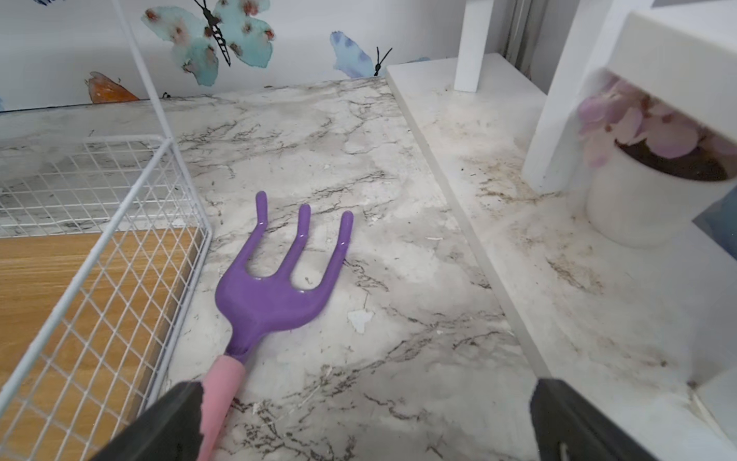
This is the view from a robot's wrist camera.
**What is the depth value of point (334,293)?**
about 22.8 cm

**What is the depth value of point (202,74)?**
about 42.4 cm

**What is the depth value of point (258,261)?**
about 24.4 cm

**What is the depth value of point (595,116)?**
about 21.2 cm

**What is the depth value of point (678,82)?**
about 9.3 cm

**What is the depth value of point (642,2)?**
about 18.1 cm

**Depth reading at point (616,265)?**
about 22.7 cm

